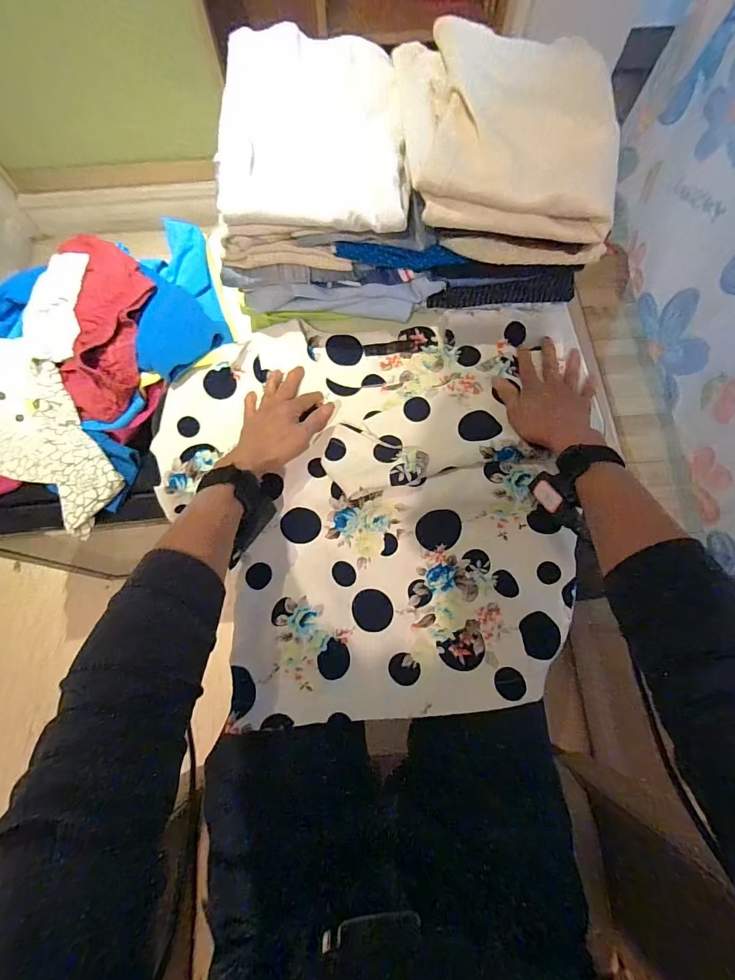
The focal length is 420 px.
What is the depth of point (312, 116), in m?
0.43
